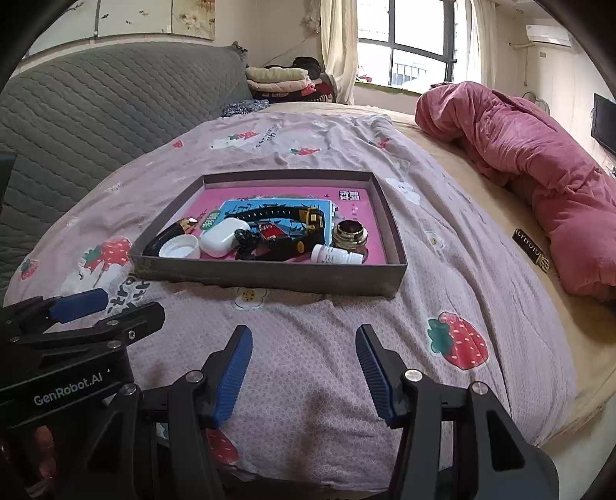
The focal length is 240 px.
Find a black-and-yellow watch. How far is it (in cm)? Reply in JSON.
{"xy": [308, 215], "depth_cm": 23.6}
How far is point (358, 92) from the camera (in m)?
2.192
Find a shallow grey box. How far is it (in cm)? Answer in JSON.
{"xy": [270, 275], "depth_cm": 21.0}
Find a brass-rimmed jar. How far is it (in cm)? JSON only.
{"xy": [349, 232], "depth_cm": 22.2}
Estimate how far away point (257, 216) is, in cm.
28.9
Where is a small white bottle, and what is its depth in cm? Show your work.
Pixel: (336, 254)
Edge pixels: (311, 253), (363, 257)
Apparent span = sqrt((363 - 311)**2 + (257 - 253)**2) = 52 px
True span ~ 4.7 cm
Distance from the camera = focal length * true span / apparent span = 240 * 4.7 / 52 = 21.7 cm
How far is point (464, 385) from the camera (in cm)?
14.8
